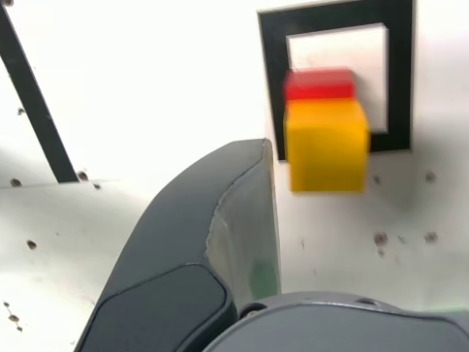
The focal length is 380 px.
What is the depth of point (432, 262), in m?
0.314
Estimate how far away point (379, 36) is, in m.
0.238
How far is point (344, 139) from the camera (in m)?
0.189
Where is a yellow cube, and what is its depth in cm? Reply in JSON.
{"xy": [327, 133], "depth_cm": 18.8}
